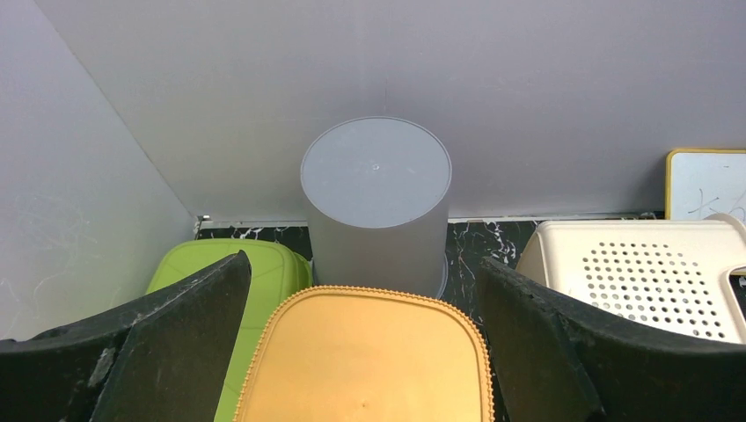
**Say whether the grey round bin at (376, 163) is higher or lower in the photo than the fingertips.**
higher

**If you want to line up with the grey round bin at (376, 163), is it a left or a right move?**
right

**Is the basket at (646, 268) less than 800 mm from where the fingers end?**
yes

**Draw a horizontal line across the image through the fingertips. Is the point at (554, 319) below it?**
yes

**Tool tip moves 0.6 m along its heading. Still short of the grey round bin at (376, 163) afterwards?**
no

